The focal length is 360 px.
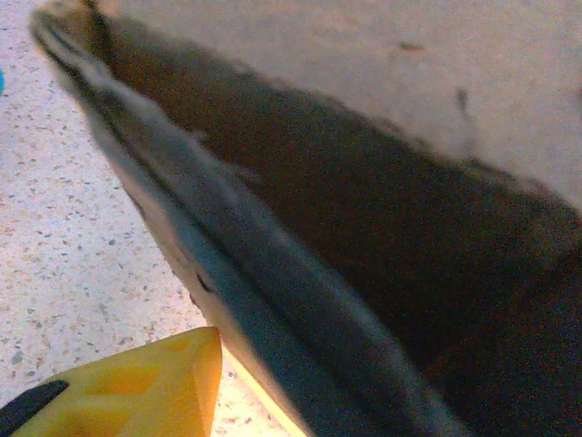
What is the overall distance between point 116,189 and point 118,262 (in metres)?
0.044

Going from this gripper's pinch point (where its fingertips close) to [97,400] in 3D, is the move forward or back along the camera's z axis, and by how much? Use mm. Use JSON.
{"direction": "back", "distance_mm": 34}

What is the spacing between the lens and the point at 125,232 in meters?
0.188

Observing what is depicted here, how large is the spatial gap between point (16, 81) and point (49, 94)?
0.023m

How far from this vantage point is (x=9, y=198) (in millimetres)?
187

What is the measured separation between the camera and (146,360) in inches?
2.83

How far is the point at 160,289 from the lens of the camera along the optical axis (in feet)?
0.578

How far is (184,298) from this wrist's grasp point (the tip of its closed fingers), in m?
0.099

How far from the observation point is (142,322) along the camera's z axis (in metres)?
0.167

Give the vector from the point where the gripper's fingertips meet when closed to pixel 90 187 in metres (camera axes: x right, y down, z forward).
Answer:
(-0.114, -0.052, 0.104)

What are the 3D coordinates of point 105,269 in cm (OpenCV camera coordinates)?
(-9.3, 2.6, 17.7)

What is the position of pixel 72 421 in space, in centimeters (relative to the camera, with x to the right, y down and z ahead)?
(-3.5, 3.3, 5.7)

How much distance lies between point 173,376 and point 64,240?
0.490ft

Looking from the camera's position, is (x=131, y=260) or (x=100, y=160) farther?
(x=100, y=160)

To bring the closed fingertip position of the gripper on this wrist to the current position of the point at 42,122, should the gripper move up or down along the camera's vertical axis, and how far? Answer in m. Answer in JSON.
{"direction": "up", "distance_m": 0.092}

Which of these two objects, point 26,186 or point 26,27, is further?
point 26,27

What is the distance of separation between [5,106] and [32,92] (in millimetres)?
17

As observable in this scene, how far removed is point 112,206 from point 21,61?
0.439 ft

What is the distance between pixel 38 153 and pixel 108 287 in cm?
9.6

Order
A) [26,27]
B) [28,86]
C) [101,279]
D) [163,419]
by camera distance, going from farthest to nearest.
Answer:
[26,27], [28,86], [101,279], [163,419]

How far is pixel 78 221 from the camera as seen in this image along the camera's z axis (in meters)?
0.186

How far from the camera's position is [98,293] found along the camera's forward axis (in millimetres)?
170

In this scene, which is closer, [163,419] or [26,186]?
[163,419]

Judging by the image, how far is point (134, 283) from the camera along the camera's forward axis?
17.5 centimetres

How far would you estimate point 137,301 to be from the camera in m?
0.171

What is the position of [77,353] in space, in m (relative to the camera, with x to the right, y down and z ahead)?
(-0.095, 0.061, 0.157)

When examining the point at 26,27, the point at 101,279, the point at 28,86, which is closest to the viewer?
the point at 101,279
